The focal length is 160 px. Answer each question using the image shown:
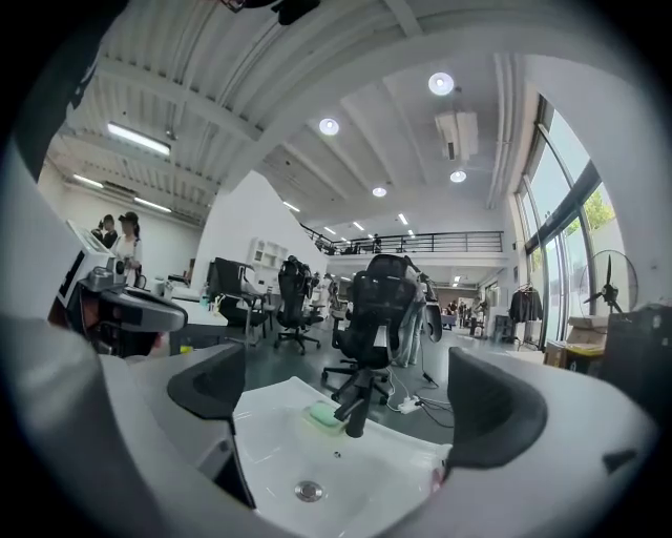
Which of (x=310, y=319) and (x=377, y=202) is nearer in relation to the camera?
(x=310, y=319)

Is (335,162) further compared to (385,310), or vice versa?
(335,162)

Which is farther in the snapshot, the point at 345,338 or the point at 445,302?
the point at 445,302

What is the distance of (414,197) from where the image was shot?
6380 mm

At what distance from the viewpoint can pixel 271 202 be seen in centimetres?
428.3

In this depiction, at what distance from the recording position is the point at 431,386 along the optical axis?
1.388 meters

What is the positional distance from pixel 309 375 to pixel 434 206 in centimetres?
739.3

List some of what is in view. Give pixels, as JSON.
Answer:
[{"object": "bottle", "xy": [438, 484]}]

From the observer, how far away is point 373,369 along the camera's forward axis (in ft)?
3.755

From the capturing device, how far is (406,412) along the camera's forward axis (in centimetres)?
96.3

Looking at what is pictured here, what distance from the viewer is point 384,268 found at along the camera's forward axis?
1.174m

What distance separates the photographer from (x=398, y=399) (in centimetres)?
115.5

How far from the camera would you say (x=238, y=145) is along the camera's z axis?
174.9 centimetres

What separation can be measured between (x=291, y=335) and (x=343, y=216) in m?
7.038

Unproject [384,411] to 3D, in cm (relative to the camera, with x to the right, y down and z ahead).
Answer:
(35.8, 108.7, 99.4)

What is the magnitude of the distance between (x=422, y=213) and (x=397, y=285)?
653.3 centimetres

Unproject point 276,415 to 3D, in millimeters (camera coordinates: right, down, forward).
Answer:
(-172, 394, 336)

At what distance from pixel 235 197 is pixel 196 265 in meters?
1.786
